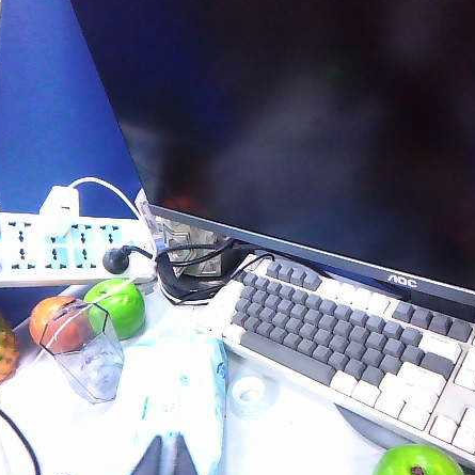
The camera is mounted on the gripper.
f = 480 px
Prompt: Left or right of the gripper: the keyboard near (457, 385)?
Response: Right, judging by the image.

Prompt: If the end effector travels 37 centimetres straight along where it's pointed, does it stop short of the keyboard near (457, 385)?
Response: No.

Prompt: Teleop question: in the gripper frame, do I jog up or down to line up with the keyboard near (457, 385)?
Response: You'd move down.

